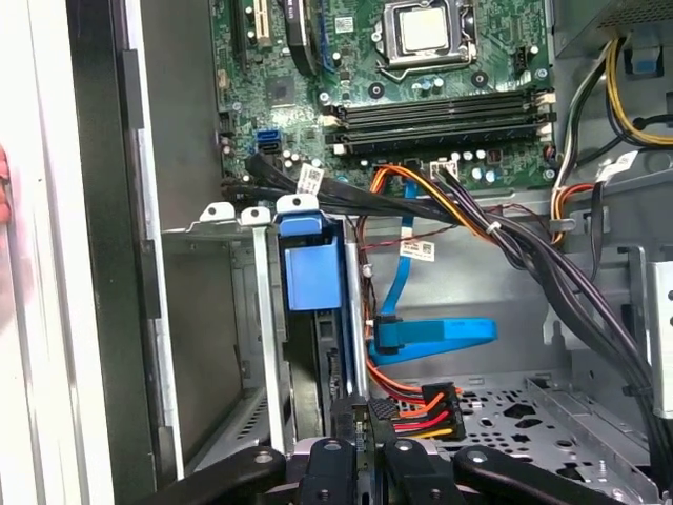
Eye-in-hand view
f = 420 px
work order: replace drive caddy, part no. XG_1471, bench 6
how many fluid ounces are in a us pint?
there are 16 us fluid ounces in a us pint.

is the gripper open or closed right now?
it looks nearly closed, with only a narrow gap between the jaws.

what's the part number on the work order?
XG_1471

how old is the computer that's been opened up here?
i can't tell its age from a photo.

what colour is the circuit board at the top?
green

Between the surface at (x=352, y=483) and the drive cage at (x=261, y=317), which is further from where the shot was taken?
My answer is the drive cage at (x=261, y=317).

